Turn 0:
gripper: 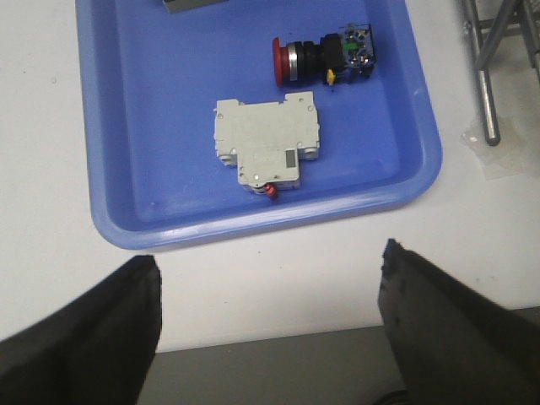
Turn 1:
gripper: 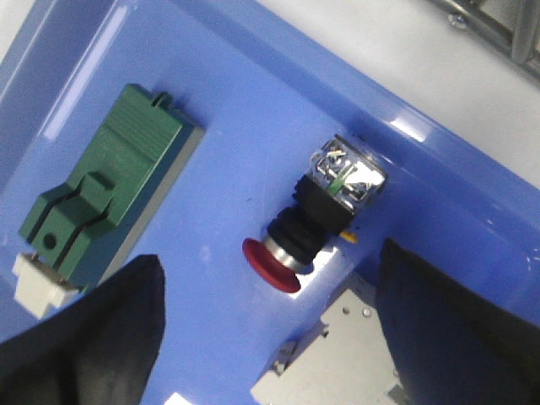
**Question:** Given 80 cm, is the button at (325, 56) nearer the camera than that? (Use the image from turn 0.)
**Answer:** yes

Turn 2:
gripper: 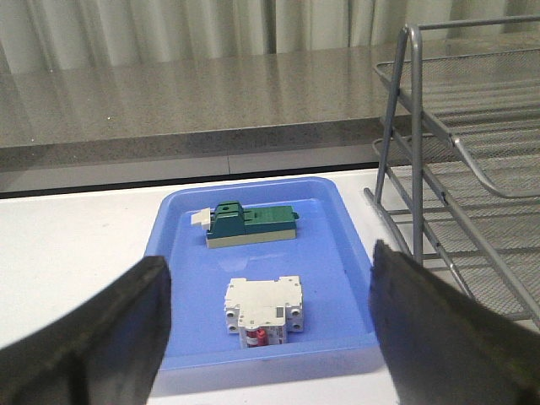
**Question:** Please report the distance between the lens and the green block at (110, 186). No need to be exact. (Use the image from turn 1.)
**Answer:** 23 cm

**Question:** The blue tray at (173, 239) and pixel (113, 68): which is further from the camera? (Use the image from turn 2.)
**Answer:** pixel (113, 68)

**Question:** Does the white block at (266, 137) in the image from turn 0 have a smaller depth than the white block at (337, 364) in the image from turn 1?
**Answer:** no

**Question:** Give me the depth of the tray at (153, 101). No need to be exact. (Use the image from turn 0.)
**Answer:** 36 cm

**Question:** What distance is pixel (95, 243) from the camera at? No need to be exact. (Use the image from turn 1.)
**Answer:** 23 cm

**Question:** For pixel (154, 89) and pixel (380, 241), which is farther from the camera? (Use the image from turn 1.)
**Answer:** pixel (154, 89)

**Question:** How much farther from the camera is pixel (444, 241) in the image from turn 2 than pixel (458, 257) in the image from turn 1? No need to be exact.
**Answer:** 30 cm

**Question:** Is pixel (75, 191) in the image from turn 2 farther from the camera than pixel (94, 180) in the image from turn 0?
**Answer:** yes

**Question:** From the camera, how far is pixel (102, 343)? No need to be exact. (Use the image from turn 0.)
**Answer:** 8 cm

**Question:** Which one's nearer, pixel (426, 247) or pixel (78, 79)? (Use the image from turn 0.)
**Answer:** pixel (426, 247)

